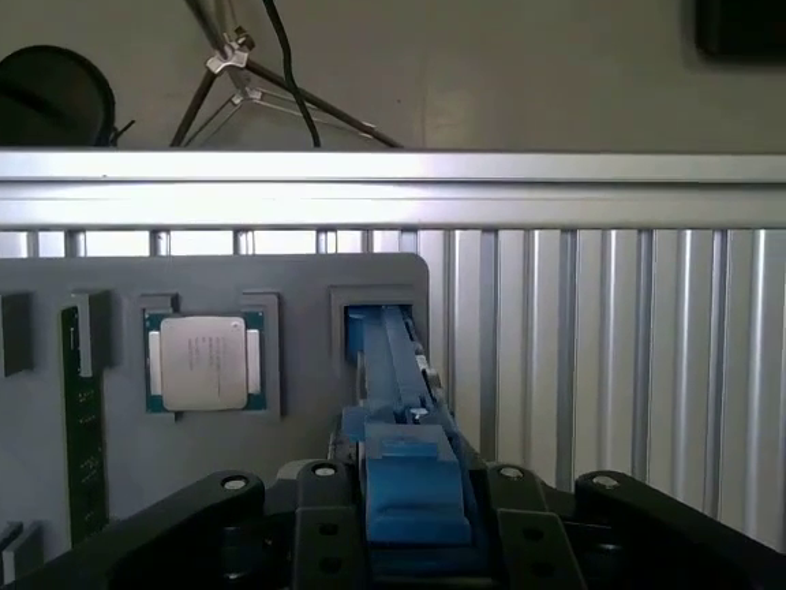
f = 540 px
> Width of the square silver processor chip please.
3.8 cm
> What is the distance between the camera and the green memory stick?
23.5 cm
